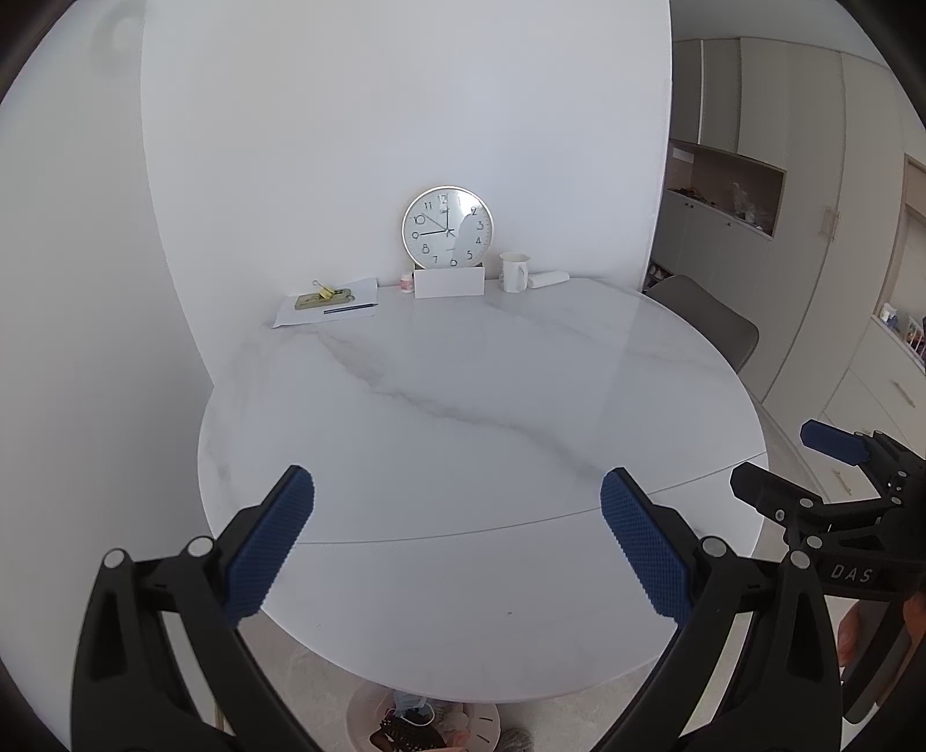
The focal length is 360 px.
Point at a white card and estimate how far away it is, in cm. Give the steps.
Position in the image: (449, 283)
Opposite edges: (414, 284), (484, 280)
Size in pixels = sqrt((484 - 414)^2 + (284 - 280)^2) = 70 px
Real size ≈ 19.1 cm
Distance = focal length * real size / size in pixels = 360 * 19.1 / 70 = 98.2 cm
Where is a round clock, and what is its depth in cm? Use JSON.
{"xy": [447, 228], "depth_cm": 91.9}
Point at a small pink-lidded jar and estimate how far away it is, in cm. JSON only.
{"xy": [407, 283], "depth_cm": 97.3}
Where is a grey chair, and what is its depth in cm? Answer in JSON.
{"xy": [705, 323], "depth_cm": 84.9}
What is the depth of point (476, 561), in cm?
40.8
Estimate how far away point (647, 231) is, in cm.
103.3
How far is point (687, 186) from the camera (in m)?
2.102
